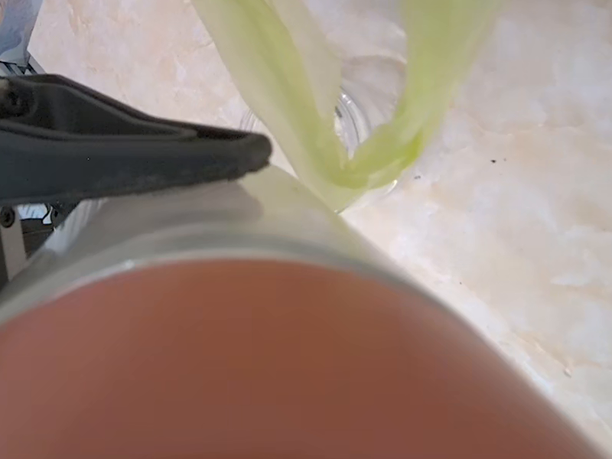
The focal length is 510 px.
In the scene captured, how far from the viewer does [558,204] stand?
34.4 cm

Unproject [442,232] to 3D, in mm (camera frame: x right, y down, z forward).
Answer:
(86, -1, 377)

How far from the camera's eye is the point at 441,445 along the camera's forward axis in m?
0.079

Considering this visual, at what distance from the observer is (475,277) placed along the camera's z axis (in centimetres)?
37.2

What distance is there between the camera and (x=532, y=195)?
34.9 centimetres

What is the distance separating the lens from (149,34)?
478mm

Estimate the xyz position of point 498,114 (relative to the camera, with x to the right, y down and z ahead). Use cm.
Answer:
(11.4, -6.9, 34.9)

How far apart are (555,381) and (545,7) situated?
0.206 metres

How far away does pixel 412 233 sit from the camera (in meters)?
0.386

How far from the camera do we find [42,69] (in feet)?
1.884

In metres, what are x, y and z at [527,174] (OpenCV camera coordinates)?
(0.128, -0.034, 0.348)

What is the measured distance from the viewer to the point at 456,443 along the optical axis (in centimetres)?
8.1

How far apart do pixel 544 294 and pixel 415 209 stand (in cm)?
8.5

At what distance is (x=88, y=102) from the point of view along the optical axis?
4.70 inches
